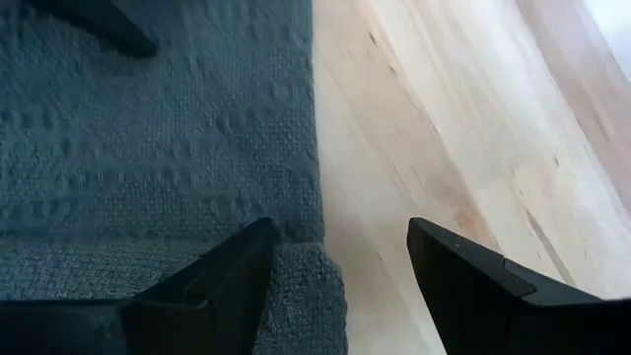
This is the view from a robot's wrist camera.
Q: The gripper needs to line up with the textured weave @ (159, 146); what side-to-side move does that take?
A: Left: 0.072 m.
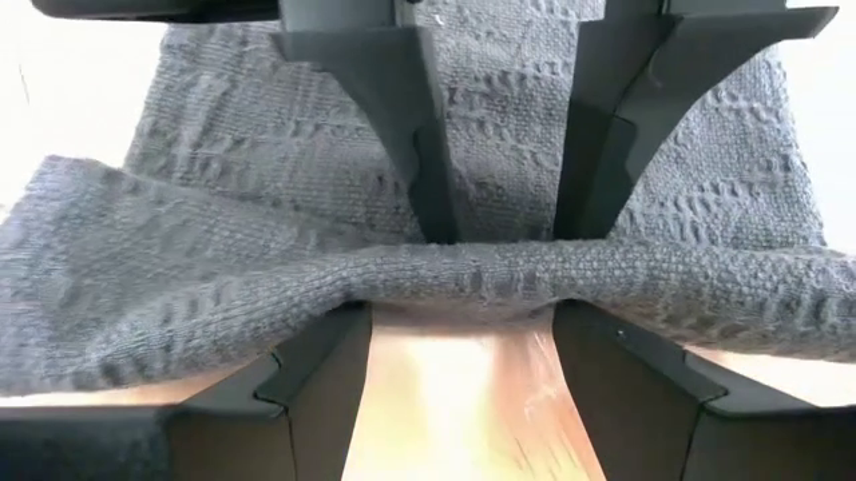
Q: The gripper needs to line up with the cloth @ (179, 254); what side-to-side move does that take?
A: Left: 0.081 m.
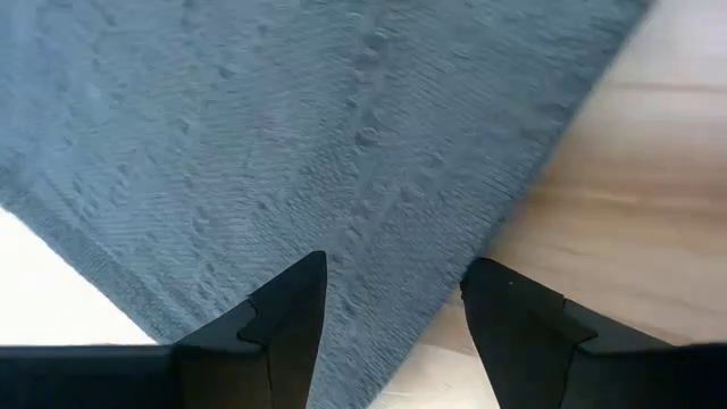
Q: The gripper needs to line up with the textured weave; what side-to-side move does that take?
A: Left: 0.055 m.
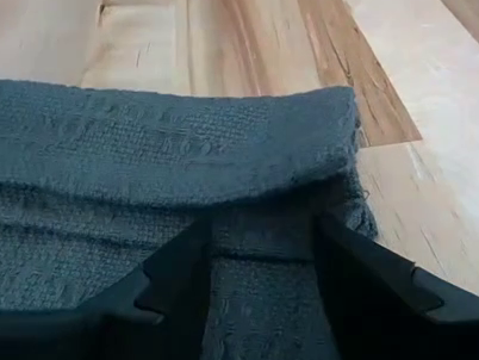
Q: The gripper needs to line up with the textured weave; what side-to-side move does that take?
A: Left: 0.082 m.
